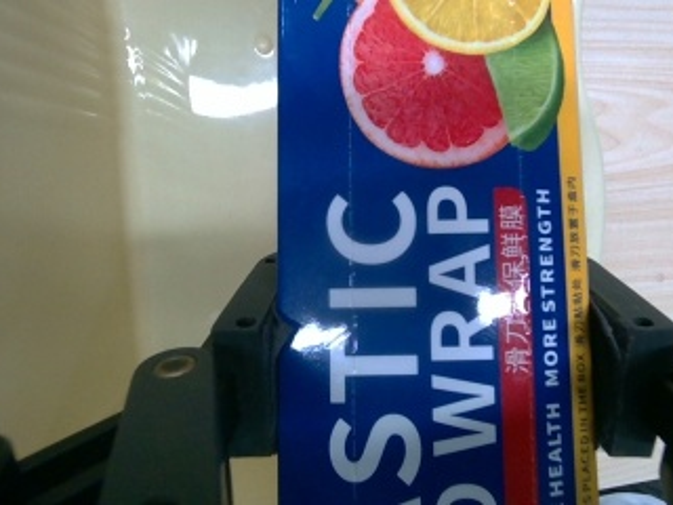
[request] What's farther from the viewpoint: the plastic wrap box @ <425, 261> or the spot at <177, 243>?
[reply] The spot at <177, 243>.
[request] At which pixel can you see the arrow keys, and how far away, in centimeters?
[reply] Not in view.
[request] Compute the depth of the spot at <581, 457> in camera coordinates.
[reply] 7.4 centimeters.
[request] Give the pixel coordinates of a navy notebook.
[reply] No navy notebook in this image.
